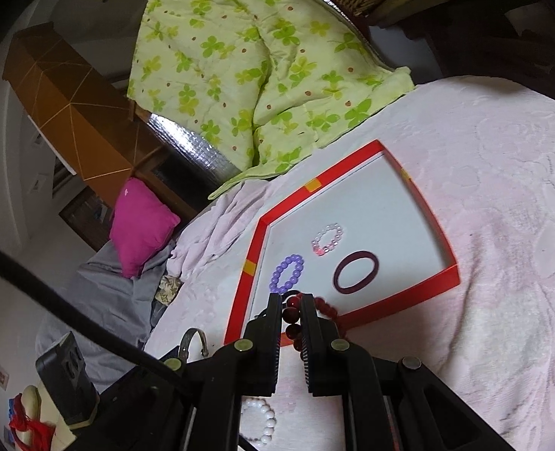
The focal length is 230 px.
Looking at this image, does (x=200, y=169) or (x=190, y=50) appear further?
(x=200, y=169)

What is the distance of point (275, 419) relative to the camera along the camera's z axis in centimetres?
16.8

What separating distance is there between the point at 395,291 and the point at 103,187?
1.36 meters

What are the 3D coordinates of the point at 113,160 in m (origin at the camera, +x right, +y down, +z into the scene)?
(-0.801, -0.325, 0.894)

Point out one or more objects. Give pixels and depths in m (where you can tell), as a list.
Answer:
- white bead bracelet [263, 419]
- magenta pillow [140, 226]: 0.856 m
- green clover quilt [254, 67]: 0.715 m
- pink bead bracelet [328, 240]
- purple bead bracelet [288, 273]
- dark maroon ring [356, 271]

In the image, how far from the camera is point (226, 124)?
85.8 cm

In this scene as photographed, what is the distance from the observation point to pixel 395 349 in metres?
0.14

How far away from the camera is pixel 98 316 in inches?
26.67

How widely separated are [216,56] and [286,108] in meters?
0.36

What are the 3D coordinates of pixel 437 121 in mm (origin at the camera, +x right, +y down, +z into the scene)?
(261, -178, 291)

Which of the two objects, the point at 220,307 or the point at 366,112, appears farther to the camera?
the point at 366,112

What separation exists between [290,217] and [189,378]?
361mm

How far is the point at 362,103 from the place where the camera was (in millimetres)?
524

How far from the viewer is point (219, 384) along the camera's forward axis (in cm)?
5.6

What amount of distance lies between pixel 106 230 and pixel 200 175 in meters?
3.89

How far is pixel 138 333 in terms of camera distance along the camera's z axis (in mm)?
679

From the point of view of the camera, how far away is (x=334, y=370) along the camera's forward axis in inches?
2.66

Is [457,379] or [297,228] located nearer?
[457,379]
